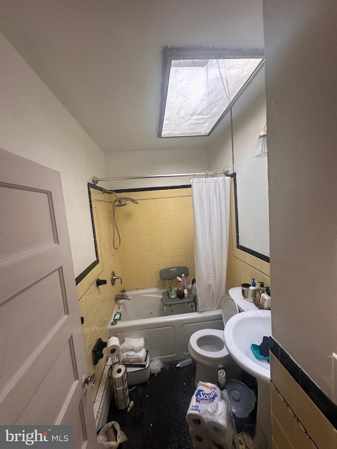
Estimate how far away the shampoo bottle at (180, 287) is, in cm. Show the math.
Opposite edges: (178, 276), (180, 299)
Real span ≈ 31.0 cm
Span in the image = √((180 - 178)² + (299 - 276)²) = 23 px
Focal length ≈ 170 px
Distance = focal length × real span / span in the image = 170 × 31.0 / 23 = 229.1 cm
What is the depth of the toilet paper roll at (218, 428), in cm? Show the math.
Opposite edges: (208, 428), (226, 428)
Real span ≈ 10.7 cm
Span in the image = 226 - 208 = 18 px
Distance = focal length × real span / span in the image = 170 × 10.7 / 18 = 101.1 cm
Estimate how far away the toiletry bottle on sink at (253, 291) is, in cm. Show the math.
Opposite edges: (254, 278), (249, 301)
Real span ≈ 20.1 cm
Span in the image = √((254 - 249)² + (301 - 278)²) = 24 px
Distance = focal length × real span / span in the image = 170 × 20.1 / 24 = 142.4 cm
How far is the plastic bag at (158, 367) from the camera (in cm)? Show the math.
Opposite edges: (149, 367), (169, 367)
Real span ≈ 20.2 cm
Span in the image = 169 - 149 = 20 px
Distance = focal length × real span / span in the image = 170 × 20.2 / 20 = 171.7 cm
